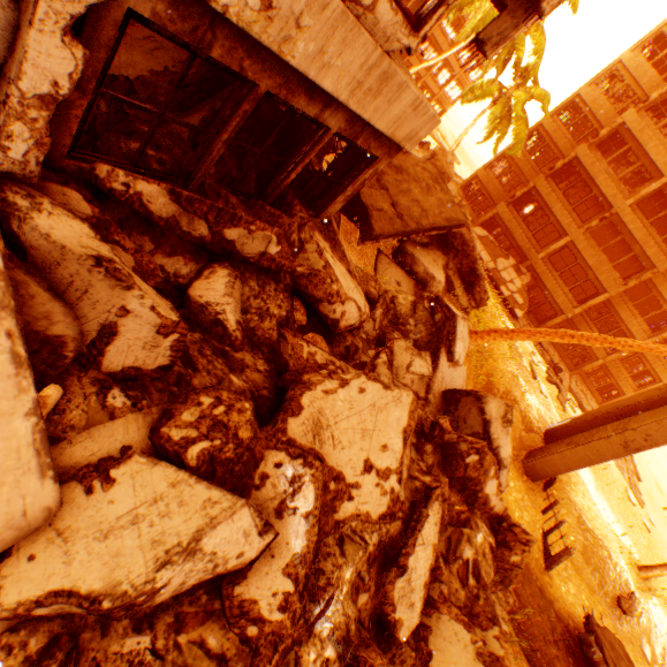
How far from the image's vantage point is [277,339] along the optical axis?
536 centimetres

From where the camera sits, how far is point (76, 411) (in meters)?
3.38

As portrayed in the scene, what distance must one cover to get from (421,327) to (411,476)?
3827mm

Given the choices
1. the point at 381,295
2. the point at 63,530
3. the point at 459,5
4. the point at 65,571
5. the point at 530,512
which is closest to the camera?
the point at 65,571

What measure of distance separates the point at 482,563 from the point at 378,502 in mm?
2389

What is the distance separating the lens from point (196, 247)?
15.5 ft

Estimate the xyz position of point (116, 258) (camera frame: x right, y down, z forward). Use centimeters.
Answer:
(-202, -69, 351)

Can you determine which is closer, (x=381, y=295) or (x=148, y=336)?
(x=148, y=336)

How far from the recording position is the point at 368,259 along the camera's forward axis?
30.9ft

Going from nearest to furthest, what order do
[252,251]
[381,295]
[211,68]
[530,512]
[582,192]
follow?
[252,251] → [211,68] → [381,295] → [530,512] → [582,192]

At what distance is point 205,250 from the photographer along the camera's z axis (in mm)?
4833

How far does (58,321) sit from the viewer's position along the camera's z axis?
127 inches

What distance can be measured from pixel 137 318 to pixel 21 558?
190 cm

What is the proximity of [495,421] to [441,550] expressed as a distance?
2.84 metres

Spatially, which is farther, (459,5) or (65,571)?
(459,5)

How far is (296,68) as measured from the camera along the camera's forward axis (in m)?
3.85

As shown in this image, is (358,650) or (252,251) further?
(252,251)

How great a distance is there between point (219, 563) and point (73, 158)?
4046mm

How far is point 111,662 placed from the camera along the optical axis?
9.50 feet

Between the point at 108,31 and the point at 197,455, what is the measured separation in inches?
138

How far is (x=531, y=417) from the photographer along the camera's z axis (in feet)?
65.0

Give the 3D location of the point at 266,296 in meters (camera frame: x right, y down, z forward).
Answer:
(-0.91, -0.50, 5.09)

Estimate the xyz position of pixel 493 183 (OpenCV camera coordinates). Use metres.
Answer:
(14.64, -13.62, 33.80)
